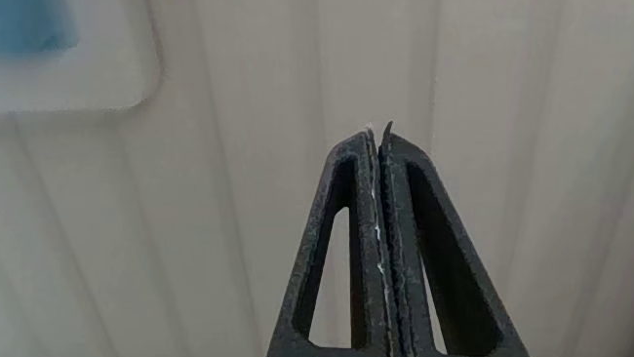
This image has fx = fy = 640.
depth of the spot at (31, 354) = 108 cm
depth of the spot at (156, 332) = 103 cm
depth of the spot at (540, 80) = 72 cm
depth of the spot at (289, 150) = 79 cm
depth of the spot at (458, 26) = 68 cm
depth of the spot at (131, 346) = 106 cm
